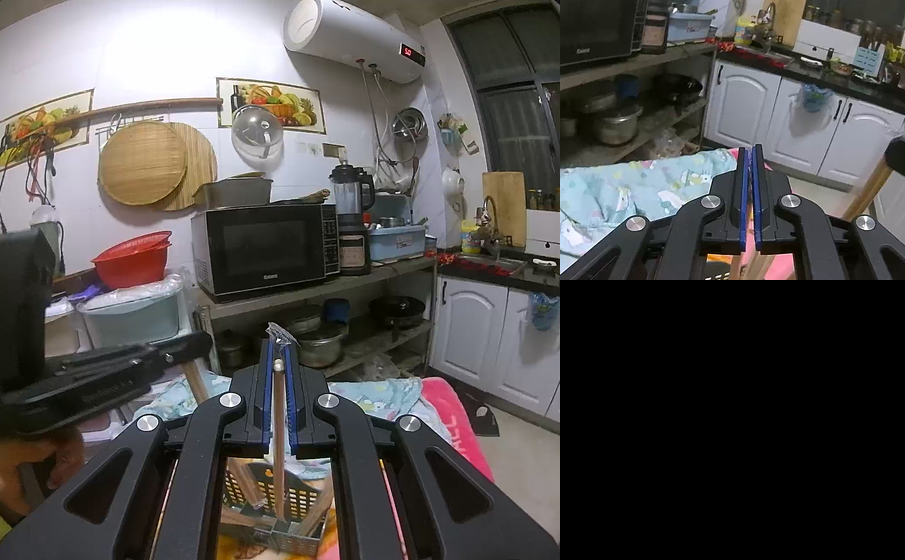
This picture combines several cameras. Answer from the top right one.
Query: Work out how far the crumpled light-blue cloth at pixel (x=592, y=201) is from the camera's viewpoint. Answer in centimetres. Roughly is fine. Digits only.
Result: 42
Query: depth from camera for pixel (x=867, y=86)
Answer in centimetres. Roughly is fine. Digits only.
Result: 136
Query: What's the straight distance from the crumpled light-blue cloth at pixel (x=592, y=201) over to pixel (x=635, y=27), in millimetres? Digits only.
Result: 594
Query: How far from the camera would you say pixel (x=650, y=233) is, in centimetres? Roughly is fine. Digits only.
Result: 7
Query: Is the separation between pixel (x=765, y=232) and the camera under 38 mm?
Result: No
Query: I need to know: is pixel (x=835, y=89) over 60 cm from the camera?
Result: Yes
